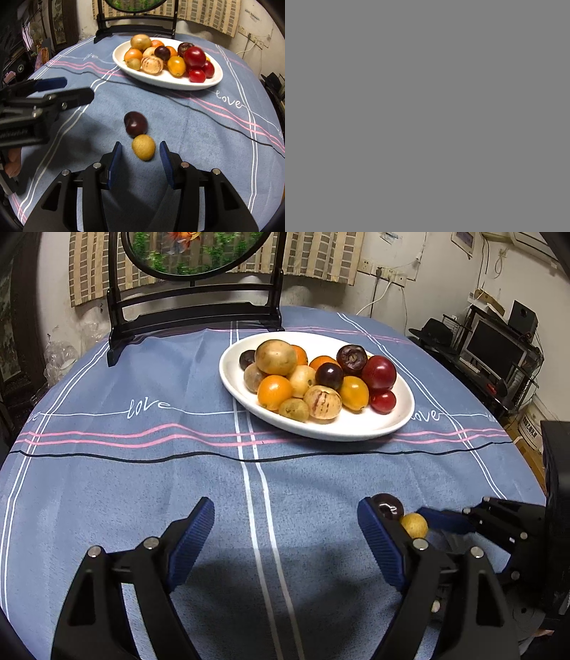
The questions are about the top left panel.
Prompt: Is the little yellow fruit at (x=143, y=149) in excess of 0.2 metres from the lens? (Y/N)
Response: N

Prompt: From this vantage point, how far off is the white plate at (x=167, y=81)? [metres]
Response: Approx. 0.142 metres

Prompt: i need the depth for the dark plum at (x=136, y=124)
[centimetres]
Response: Approx. 12.1 centimetres

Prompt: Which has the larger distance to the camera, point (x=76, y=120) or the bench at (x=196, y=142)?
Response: Point (x=76, y=120)

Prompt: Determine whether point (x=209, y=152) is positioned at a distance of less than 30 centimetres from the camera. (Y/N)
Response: Y

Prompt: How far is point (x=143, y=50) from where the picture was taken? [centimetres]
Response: Approx. 20.5 centimetres

